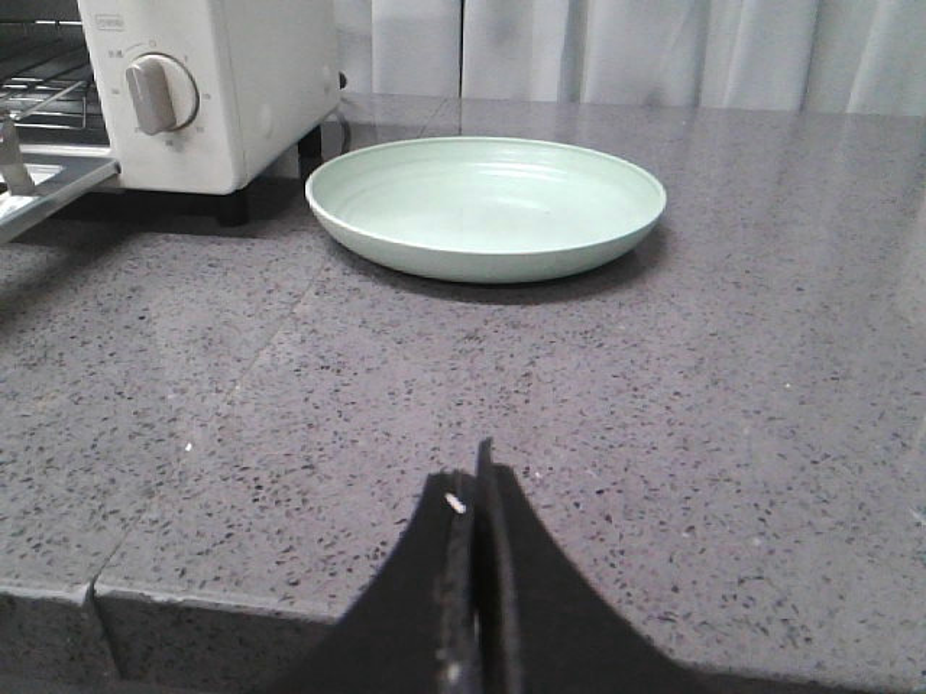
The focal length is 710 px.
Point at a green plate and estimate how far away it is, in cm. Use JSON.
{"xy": [494, 210], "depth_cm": 42.8}
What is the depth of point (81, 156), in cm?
37.9
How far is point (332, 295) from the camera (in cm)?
33.7
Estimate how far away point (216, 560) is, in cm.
19.7
